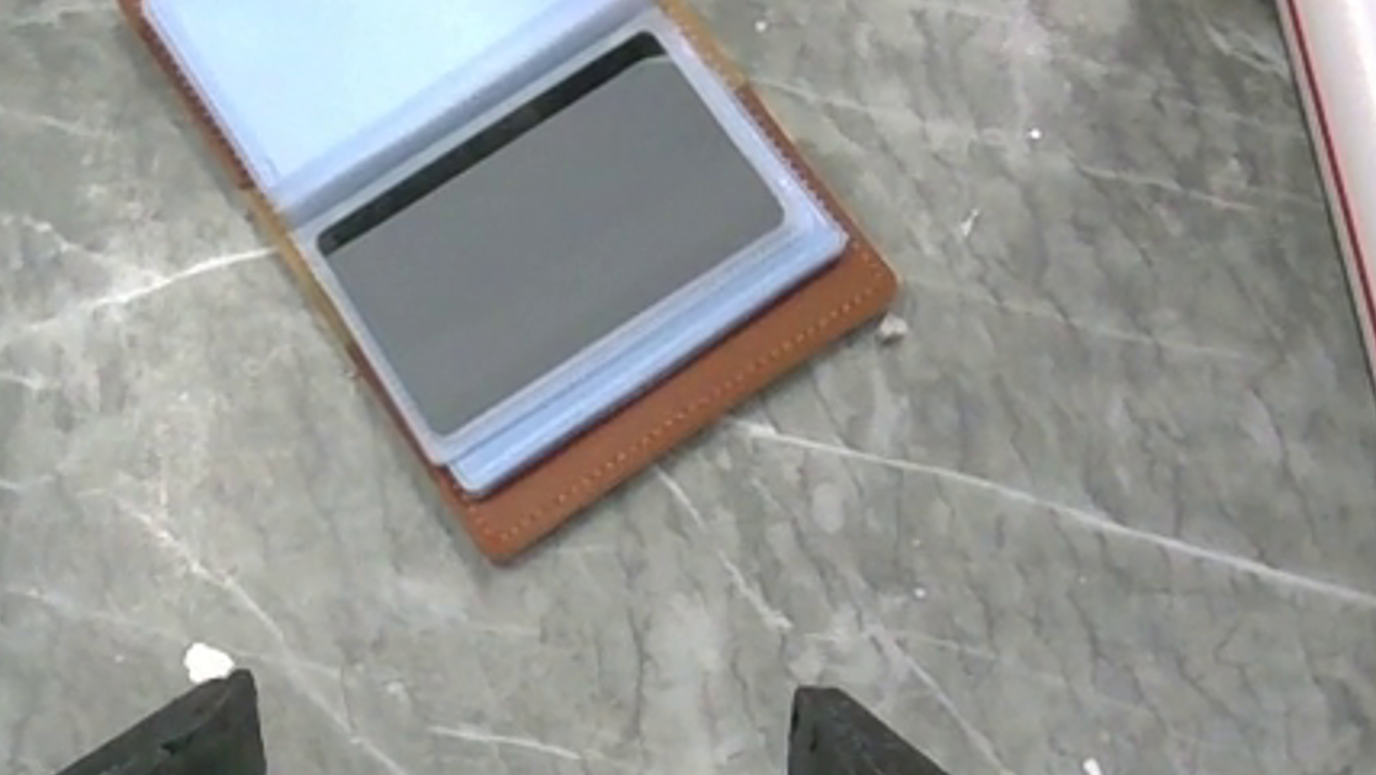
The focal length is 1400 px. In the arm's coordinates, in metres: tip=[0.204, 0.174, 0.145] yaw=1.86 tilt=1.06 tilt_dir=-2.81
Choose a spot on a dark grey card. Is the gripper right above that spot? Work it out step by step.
Dark grey card: pixel (557, 242)
Spot straight below the gripper: (596, 762)
Offset right in the image ≈ -0.008 m
Offset up in the image ≈ 0.108 m
Image right, in the arm's axes = (cos(yaw), sin(yaw)) = (cos(1.86), sin(1.86)) = (-0.285, 0.958)
Image up, in the arm's axes = (-sin(yaw), cos(yaw)) = (-0.958, -0.285)
Move = offset right * image right + offset up * image up = -0.008 * (-0.285, 0.958) + 0.108 * (-0.958, -0.285) = (-0.101, -0.038) m
Goal = tip + move = (0.204, 0.174) + (-0.101, -0.038) = (0.103, 0.136) m
Length of the move = sqrt((-0.101)^2 + (-0.038)^2) = 0.108 m
Lined up (within 0.02 m)? 0.108 >= 0.02, so no
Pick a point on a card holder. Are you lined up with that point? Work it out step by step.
Card holder: pixel (499, 152)
Spot straight below the gripper: (596, 762)
Offset right in the image ≈ -0.020 m
Offset up in the image ≈ 0.128 m
Image right, in the arm's axes = (cos(yaw), sin(yaw)) = (cos(1.86), sin(1.86)) = (-0.285, 0.958)
Image up, in the arm's axes = (-sin(yaw), cos(yaw)) = (-0.958, -0.285)
Move = offset right * image right + offset up * image up = -0.020 * (-0.285, 0.958) + 0.128 * (-0.958, -0.285) = (-0.117, -0.056) m
Goal = tip + move = (0.204, 0.174) + (-0.117, -0.056) = (0.087, 0.118) m
Length of the move = sqrt((-0.117)^2 + (-0.056)^2) = 0.130 m
Lined up (within 0.02 m)? 0.130 >= 0.02, so no
